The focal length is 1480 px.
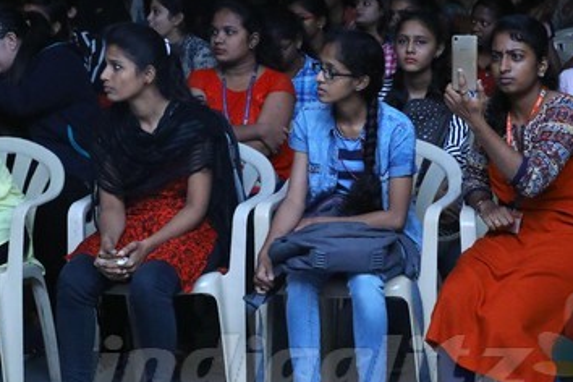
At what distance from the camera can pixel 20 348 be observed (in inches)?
157

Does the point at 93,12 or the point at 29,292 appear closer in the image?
the point at 29,292

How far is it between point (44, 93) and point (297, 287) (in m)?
1.17

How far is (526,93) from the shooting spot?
3.63 meters

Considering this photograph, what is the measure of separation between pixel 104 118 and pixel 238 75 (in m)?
0.77

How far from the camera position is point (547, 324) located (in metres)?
3.50

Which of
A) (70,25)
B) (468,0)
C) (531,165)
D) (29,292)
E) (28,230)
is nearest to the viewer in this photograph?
(531,165)

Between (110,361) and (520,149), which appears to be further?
(110,361)

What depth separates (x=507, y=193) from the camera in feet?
12.2

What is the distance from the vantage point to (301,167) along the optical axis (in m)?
3.96

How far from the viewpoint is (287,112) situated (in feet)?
15.0

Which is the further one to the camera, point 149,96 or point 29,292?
point 29,292

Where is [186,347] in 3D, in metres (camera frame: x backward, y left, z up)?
(-4.55, 0.30, -0.47)

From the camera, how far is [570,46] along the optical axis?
6.23 meters

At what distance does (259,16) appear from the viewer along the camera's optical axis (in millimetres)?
4802

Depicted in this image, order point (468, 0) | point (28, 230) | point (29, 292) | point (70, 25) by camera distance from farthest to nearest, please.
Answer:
1. point (468, 0)
2. point (70, 25)
3. point (29, 292)
4. point (28, 230)

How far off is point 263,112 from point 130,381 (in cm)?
91

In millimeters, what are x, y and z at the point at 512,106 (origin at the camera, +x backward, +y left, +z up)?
(-3683, -565, 212)

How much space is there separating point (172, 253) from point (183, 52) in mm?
1717

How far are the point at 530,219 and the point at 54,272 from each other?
1652mm

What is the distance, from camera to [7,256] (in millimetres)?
4102

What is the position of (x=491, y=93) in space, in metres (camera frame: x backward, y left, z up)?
(-4.10, -0.57, 0.27)

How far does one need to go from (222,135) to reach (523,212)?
2.74ft
